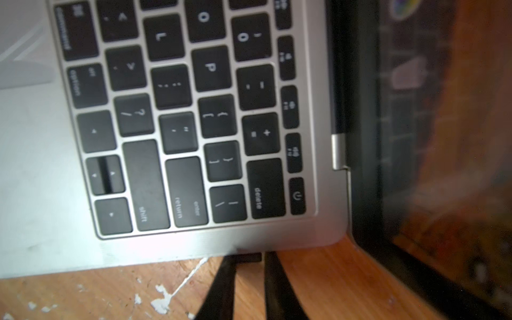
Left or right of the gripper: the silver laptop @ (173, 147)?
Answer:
left
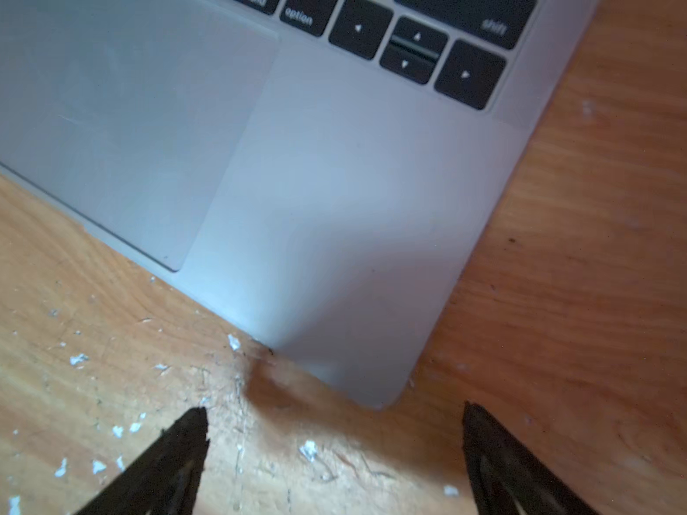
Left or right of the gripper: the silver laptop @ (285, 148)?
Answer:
left
